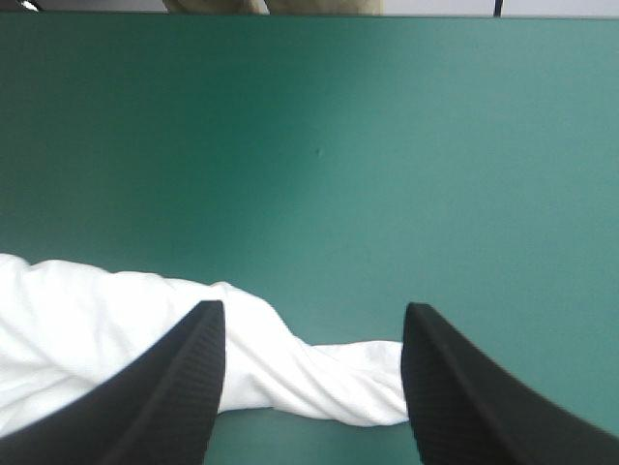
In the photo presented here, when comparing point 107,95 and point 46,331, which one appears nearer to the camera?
point 46,331

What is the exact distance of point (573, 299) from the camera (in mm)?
322

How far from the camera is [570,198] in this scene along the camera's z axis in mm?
349

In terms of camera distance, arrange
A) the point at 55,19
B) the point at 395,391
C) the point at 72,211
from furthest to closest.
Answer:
the point at 55,19 → the point at 72,211 → the point at 395,391

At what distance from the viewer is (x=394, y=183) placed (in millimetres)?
369

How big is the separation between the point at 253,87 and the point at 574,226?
0.276 meters

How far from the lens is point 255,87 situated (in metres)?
0.420

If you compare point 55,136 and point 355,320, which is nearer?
point 355,320

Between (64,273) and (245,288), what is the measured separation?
13.1cm

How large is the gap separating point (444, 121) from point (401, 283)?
0.138 meters

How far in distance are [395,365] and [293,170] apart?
0.543ft

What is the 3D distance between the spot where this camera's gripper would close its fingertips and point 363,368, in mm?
202

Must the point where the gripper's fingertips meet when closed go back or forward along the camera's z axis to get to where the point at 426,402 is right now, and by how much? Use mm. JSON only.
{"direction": "back", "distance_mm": 21}

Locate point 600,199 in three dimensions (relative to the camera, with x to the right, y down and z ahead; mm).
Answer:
(209, -8, 346)

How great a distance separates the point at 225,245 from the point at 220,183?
54mm

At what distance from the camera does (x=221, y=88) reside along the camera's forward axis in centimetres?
42.3

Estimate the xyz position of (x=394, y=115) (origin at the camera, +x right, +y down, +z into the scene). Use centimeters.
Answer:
(7.0, -7.7, 39.2)

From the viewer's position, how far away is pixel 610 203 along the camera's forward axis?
1.128 ft

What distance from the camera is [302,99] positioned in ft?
1.341

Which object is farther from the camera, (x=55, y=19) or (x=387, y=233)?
(x=55, y=19)

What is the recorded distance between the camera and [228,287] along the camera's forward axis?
13.37 inches

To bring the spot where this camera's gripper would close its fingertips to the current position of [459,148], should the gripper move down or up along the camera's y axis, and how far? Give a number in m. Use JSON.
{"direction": "up", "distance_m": 0.080}

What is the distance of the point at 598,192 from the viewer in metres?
0.348

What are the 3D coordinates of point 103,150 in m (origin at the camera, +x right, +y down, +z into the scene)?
(-0.175, -0.051, 0.411)

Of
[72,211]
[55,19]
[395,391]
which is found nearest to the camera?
[395,391]

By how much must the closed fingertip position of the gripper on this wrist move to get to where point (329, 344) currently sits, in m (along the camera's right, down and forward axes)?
(0.013, 0.060, 0.204)

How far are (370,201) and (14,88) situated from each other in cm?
35.0
